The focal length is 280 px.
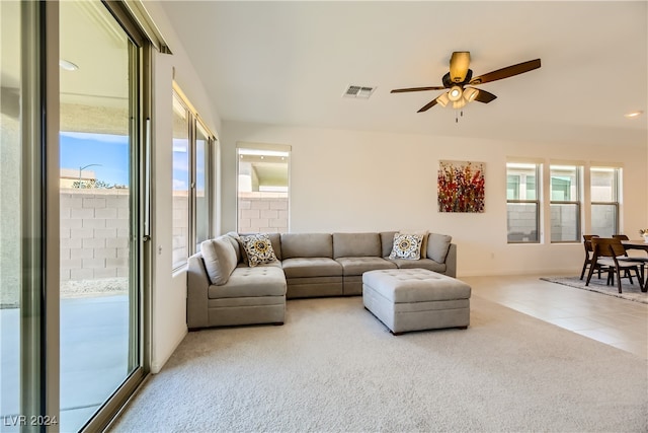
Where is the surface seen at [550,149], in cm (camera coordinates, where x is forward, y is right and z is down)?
(550, 445, -131)

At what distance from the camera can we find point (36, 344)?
1.01 metres

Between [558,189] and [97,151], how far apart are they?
23.9 ft

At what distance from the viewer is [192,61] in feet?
8.66

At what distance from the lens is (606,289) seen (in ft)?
13.8

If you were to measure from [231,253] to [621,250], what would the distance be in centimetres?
555

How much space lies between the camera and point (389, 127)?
4656 millimetres

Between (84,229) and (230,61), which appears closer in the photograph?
(84,229)

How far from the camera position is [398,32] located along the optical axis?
86.9 inches

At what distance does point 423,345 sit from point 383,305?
1.68 feet

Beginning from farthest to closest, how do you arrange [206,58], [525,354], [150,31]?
[206,58] > [525,354] > [150,31]

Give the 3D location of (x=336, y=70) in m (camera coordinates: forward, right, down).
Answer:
(2.81, 0.13, -1.47)

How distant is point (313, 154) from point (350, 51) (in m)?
2.36

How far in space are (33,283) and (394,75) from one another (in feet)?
10.1

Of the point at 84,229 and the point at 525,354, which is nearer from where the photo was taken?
the point at 84,229

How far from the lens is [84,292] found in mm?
1463

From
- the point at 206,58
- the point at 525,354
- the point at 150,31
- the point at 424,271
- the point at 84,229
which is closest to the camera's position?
the point at 84,229

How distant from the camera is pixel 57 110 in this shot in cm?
108

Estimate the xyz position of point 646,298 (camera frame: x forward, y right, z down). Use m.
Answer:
(3.71, 4.28, 1.09)

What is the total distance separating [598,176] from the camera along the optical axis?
230 inches

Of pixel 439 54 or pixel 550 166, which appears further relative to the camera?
pixel 550 166

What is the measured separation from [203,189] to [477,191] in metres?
4.70

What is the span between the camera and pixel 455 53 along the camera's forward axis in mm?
2418
